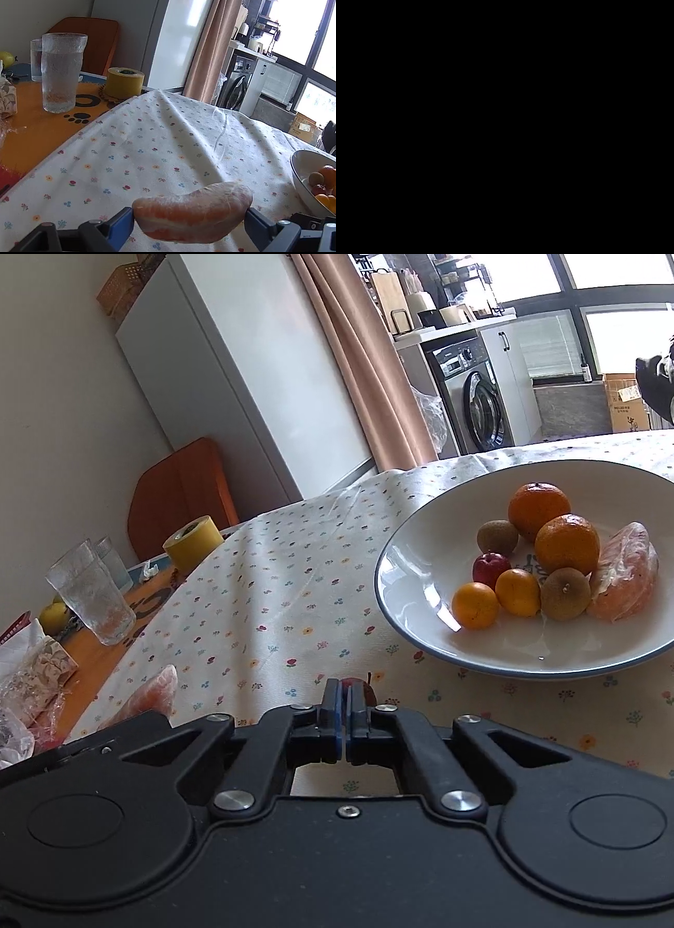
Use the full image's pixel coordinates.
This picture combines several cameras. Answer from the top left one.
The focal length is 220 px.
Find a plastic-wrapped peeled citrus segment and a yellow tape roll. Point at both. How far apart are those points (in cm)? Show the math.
Plastic-wrapped peeled citrus segment: at (193, 213), depth ≈ 12.1 cm
Yellow tape roll: at (125, 81), depth ≈ 40.7 cm
Difference across the image ≈ 22.7 cm
Depth difference = 40.7 - 12.1 = 28.6 cm
Total distance = √(difference across the image² + depth difference²) = √(22.7² + 28.6²) = 36.5 cm
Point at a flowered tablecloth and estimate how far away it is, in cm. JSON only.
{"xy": [163, 138], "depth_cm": 32.4}
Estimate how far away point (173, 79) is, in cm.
109.6
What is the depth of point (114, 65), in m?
0.964
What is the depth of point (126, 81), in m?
0.407
